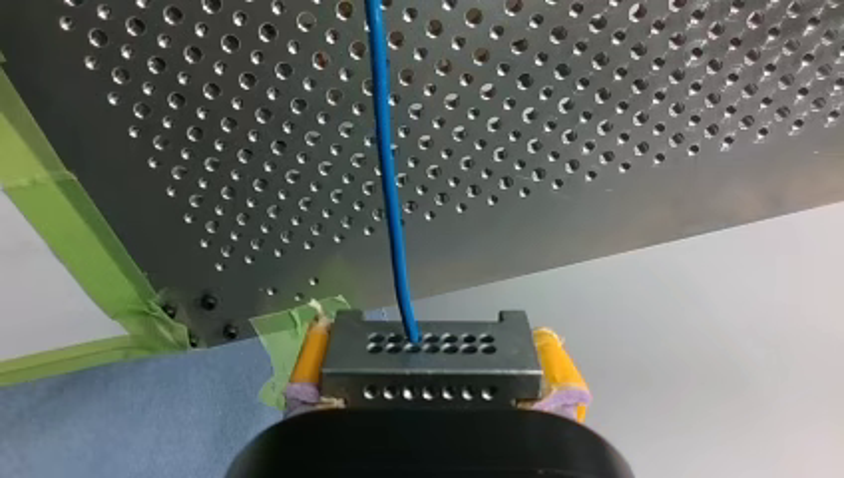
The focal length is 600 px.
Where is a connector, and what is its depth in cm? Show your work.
Pixel: (430, 375)
Endpoints: (323, 359), (538, 359)
Span in pixels = 538 - 323 = 215 px
True span ≈ 4.0 cm
Depth = focal length * true span / span in pixels = 600 * 4.0 / 215 = 11.2 cm
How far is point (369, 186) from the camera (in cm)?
36.2
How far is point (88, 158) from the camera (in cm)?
33.6
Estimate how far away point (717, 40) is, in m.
0.314
